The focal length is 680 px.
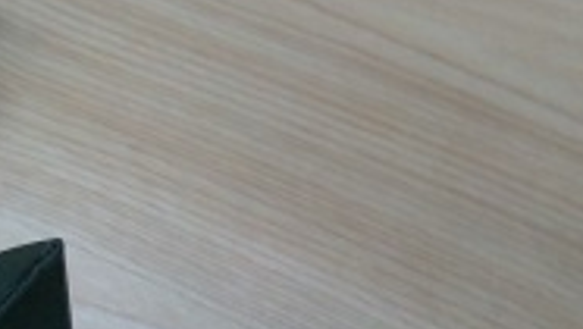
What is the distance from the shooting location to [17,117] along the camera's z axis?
0.541 ft

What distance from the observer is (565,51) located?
0.17 metres

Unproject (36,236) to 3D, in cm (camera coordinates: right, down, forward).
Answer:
(-5.5, 1.6, 14.6)

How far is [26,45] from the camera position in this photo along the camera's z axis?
0.584 feet

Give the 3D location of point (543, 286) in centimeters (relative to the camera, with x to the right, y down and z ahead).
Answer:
(5.2, 2.5, 13.9)

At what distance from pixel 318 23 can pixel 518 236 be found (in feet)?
0.25

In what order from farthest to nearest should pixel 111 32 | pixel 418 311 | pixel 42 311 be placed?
1. pixel 111 32
2. pixel 418 311
3. pixel 42 311

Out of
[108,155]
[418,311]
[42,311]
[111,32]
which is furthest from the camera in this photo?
[111,32]

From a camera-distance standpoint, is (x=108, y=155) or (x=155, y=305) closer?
(x=155, y=305)

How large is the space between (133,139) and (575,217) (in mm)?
101

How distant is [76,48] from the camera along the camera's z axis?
0.18 meters

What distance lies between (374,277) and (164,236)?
0.05 metres

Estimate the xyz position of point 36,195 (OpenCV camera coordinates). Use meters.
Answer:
(-0.057, 0.007, 0.152)

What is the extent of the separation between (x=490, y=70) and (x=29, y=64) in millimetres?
115

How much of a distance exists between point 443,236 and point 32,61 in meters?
0.11

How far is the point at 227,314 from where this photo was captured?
0.14m

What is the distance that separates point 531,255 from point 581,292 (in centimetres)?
1.2

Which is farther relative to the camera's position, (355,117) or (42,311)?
(355,117)

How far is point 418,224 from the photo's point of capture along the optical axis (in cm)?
14.7

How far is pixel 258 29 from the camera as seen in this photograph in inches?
7.11

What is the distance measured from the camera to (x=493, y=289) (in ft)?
0.45

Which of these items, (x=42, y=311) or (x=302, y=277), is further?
(x=302, y=277)

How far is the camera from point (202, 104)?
6.55 inches
